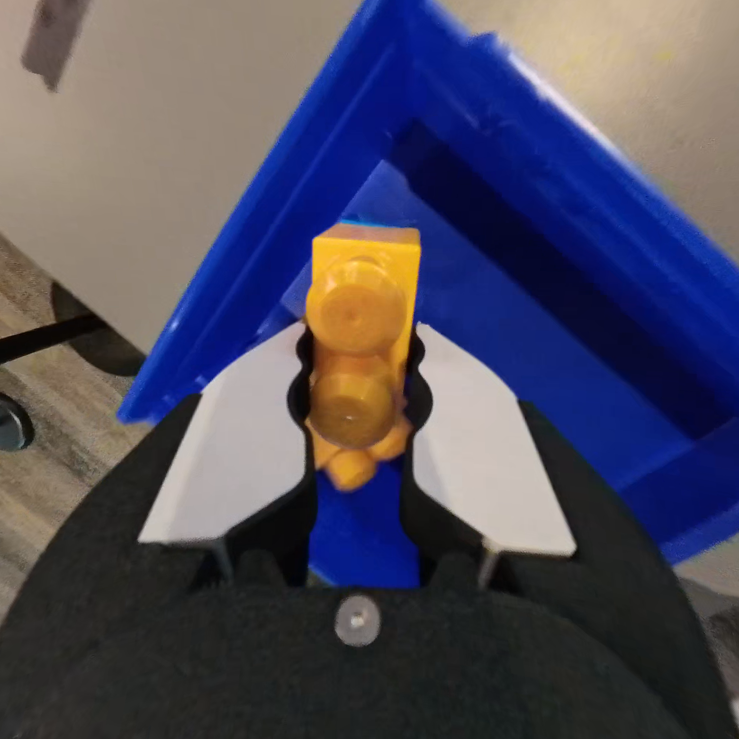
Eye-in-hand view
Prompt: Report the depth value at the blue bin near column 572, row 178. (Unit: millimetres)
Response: Somewhere near 137 mm.

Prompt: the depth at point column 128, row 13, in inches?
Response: 8.1 in, roughly.

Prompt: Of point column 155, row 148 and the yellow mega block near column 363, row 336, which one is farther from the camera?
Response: Looks like point column 155, row 148.

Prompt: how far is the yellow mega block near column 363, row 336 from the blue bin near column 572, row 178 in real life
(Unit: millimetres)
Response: My estimate is 99 mm.

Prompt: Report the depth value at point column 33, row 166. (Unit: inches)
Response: Point column 33, row 166 sits about 9.8 in away.

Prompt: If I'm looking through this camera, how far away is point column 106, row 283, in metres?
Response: About 0.272 m.

